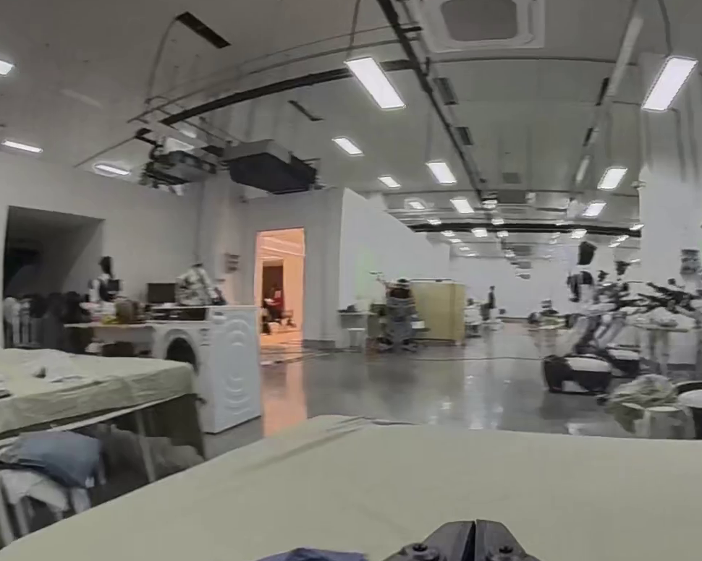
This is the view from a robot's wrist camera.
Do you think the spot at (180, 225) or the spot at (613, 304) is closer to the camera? the spot at (613, 304)
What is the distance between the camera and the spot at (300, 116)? 30.5 ft
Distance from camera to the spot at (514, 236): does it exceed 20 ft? yep
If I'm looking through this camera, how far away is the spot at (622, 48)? 12.9 ft
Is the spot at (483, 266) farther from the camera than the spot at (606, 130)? yep
